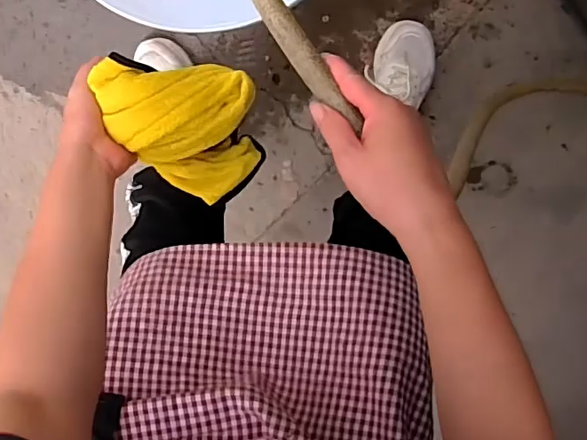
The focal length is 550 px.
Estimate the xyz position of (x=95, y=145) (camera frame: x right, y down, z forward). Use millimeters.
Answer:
(-159, -60, 417)

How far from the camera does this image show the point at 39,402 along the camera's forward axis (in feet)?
0.972

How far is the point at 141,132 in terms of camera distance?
0.420 metres

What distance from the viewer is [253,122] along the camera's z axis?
3.226 ft

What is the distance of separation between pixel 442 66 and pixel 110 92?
2.089 feet

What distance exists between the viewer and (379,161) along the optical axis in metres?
0.330

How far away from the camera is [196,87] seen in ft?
1.360

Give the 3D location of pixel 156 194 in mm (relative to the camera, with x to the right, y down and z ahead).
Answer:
(-191, -36, 745)

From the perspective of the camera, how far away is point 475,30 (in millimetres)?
834

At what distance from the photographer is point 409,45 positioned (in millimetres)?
802

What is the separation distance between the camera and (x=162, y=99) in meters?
0.409

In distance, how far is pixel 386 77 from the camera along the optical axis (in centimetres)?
83.0

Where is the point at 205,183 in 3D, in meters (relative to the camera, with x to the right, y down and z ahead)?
(-0.077, -0.032, 0.475)
